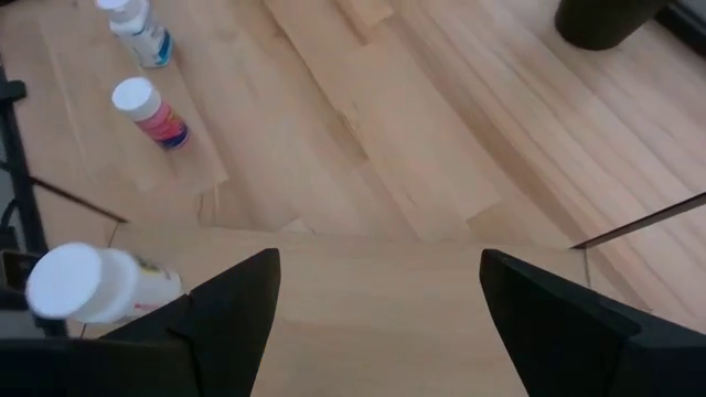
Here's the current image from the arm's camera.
### I need the width of the white bottle cap at <67, 271>. In cm, please.
About 4.2 centimetres across.

### distance from camera to the white bottle cap at <67, 271> in cm?
It's 20.9 centimetres away.

